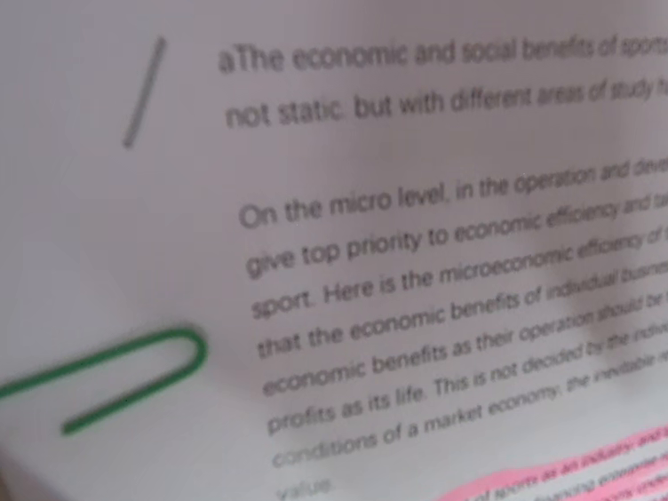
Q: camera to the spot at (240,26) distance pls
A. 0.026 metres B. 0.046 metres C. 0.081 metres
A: C
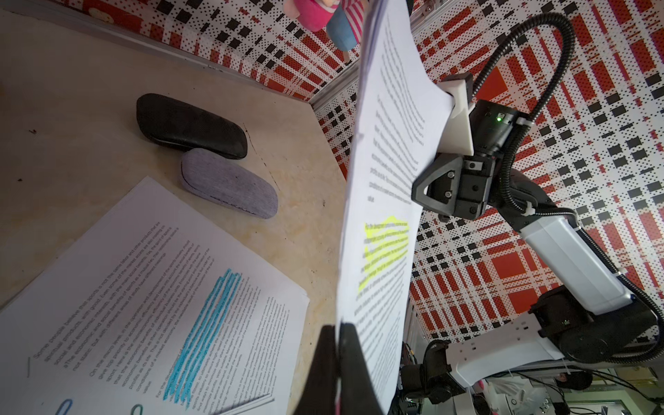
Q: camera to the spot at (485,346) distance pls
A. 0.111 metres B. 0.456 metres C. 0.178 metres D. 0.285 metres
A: B
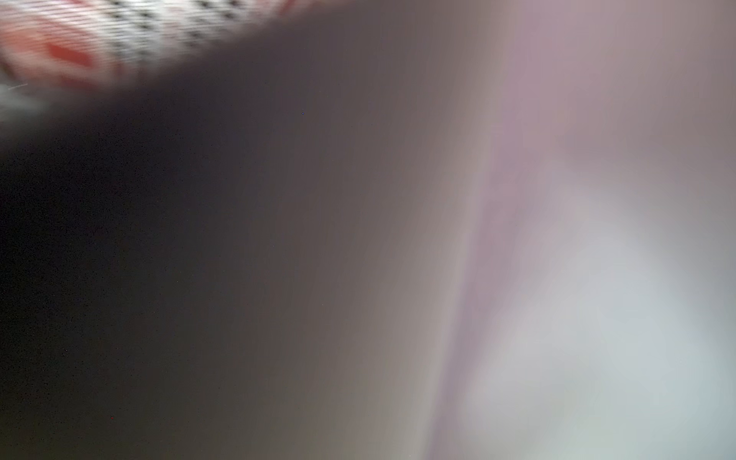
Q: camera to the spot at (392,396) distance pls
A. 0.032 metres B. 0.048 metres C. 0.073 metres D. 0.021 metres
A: C
